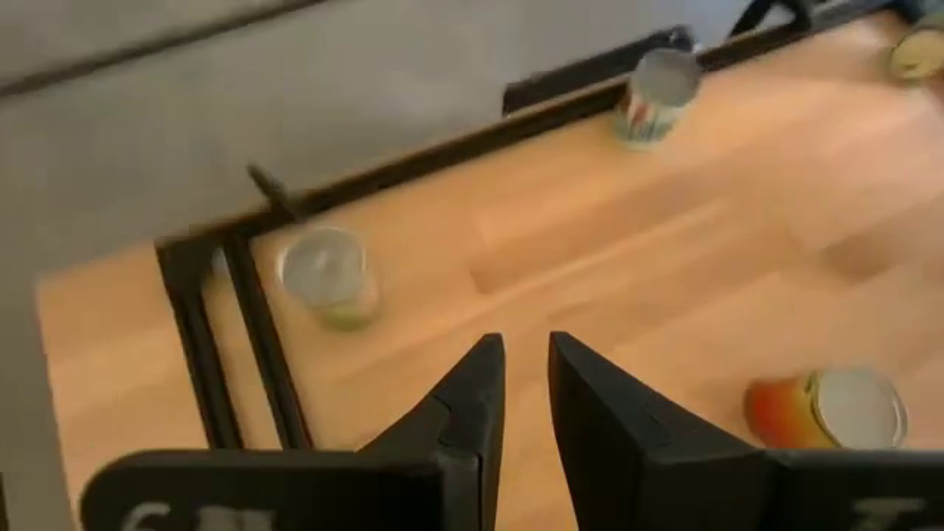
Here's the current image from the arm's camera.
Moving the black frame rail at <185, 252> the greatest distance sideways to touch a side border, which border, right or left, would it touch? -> right
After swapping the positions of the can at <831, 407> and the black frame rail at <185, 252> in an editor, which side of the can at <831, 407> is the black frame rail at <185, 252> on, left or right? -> right
